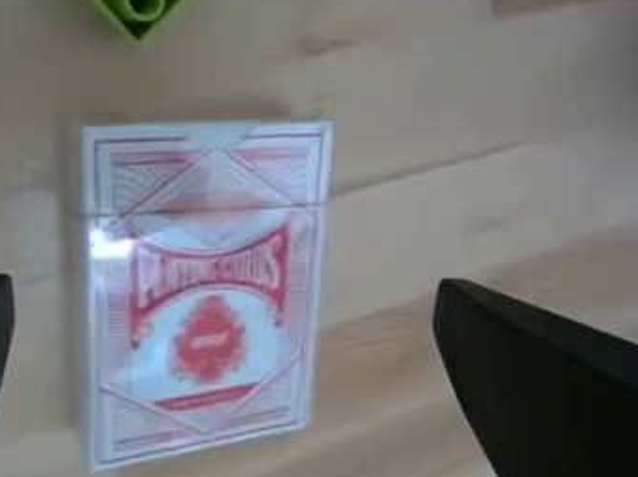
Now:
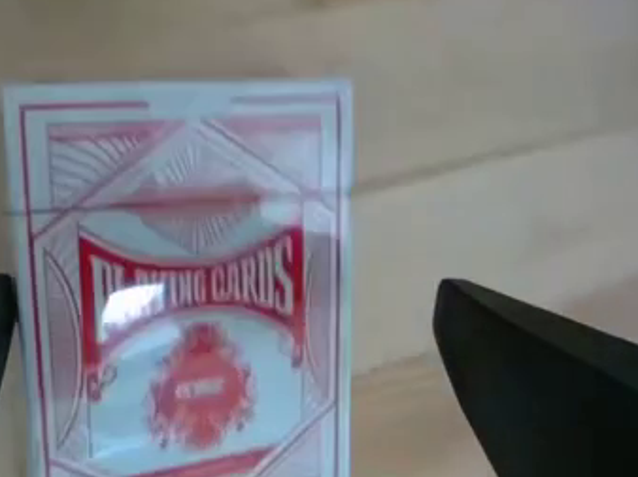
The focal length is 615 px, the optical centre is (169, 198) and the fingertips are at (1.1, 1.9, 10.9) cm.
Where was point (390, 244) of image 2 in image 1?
[359, 232]
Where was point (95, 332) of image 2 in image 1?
[138, 300]
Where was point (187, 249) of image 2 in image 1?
[206, 243]
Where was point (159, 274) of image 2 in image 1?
[184, 260]
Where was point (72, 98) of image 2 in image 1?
[132, 135]
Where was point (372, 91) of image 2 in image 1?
[351, 117]
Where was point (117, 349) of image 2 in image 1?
[153, 312]
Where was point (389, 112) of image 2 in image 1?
[363, 132]
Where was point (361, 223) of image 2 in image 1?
[338, 217]
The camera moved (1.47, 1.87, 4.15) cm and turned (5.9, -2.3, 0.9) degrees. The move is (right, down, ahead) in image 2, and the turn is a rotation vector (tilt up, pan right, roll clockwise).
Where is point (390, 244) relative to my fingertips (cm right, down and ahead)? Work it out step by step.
Same point in image 1: (359, 232)
Lens distortion: small
Corrected for the turn = (359, 232) rotated by (-5.9, 2.3, -0.9) degrees = (390, 294)
Shift in y = 294 − 244 = 50 px
Pixels from centre = 294 − 198 = 96 px
Depth = (focal length × move down − pixels from centre × move ahead) ÷ shift = (615 × 1.87 − 96 × 4.15) ÷ 50 = (1150.05 − 398.4) ÷ 50 = 751.65 ÷ 50 = 15.0 cm
Right of the camera = (x − centre x) × depth ÷ focal length = (390 − 169) × 15.0 ÷ 615 = 5.4 cm
Down from the camera = (y − centre y) × depth ÷ focal length = (244 − 198) × 15.0 ÷ 615 = 1.1 cm
From the fingertips = (right, down, depth) − fingertips = (5.4, 1.1, 15.0) − (1.1, 1.9, 10.9) = (4.3, -0.8, 4.1) cm
Between the fingers? no
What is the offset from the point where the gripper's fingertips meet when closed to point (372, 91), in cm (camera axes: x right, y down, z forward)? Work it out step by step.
Same point in image 1: (351, 117)
Lens distortion: small
Corrected for the turn = (351, 117) rotated by (-5.9, 2.3, -0.9) degrees = (376, 177)
Shift in y = 177 − 91 = 86 px
Pixels from centre = 177 − 198 = -21 px
Depth = (focal length × move down − pixels from centre × move ahead) ÷ shift = (615 × 1.87 − (-21) × 4.15) ÷ 86 = (1150.05 − (-87.15)) ÷ 86 = 1237.2 ÷ 86 = 14.4 cm
Right of the camera = (x − centre x) × depth ÷ focal length = (372 − 169) × 14.4 ÷ 615 = 4.8 cm
Down from the camera = (y − centre y) × depth ÷ focal length = (91 − 198) × 14.4 ÷ 615 = -2.5 cm
From the fingertips = (right, down, depth) − fingertips = (4.8, -2.5, 14.4) − (1.1, 1.9, 10.9) = (3.7, -4.4, 3.5) cm
Between the fingers? no
